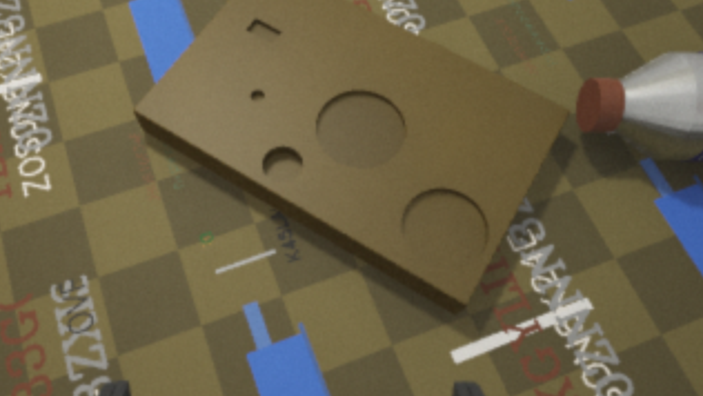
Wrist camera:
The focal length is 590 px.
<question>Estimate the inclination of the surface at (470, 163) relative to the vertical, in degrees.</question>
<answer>90</answer>
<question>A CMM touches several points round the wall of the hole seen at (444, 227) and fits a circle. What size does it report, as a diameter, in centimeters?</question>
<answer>4.6</answer>
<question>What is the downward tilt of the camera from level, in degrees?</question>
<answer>66</answer>
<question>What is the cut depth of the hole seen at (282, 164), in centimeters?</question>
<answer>0.9</answer>
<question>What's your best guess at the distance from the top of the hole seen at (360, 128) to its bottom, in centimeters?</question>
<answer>0.4</answer>
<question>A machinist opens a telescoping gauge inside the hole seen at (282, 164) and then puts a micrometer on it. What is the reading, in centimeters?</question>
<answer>2.3</answer>
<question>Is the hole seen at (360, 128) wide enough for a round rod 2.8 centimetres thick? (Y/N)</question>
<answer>Y</answer>
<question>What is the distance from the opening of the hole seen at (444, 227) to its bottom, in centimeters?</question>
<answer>0.4</answer>
